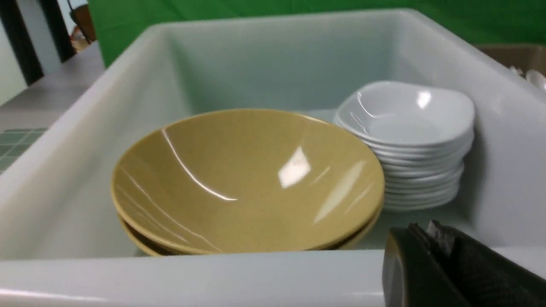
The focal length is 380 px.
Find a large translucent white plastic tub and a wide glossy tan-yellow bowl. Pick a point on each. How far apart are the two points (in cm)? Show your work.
Large translucent white plastic tub: at (287, 63), depth ~ 59.2 cm
Wide glossy tan-yellow bowl: at (247, 180), depth ~ 40.3 cm
Difference in the image plane ~ 17.6 cm
Depth difference = 59.2 - 40.3 = 18.9 cm
Distance = sqrt(difference in the image plane**2 + depth difference**2) = sqrt(17.6**2 + 18.9**2) = 25.8 cm
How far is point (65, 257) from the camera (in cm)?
27.4
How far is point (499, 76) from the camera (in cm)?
35.8
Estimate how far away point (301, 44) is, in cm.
57.9
